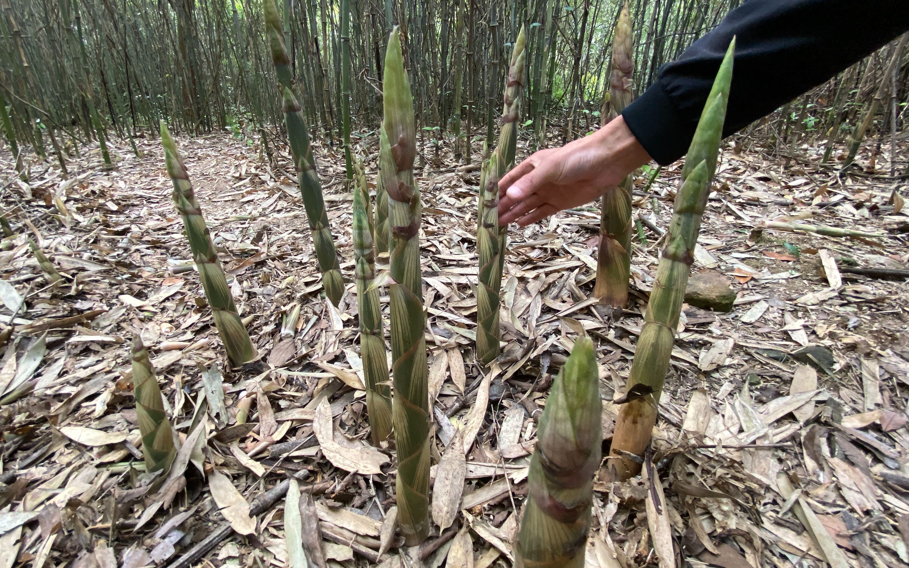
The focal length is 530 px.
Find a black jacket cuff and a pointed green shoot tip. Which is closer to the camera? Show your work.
Black jacket cuff: pixel (658, 125), depth ≈ 67.0 cm
Pointed green shoot tip: pixel (711, 119), depth ≈ 45.3 cm
Compare the depths: 45.3 < 67.0
Closer to the camera: pointed green shoot tip
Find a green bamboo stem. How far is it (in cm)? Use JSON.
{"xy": [405, 299], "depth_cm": 45.2}
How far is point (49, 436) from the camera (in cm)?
71.4
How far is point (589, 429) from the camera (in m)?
0.329
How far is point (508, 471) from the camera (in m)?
0.650
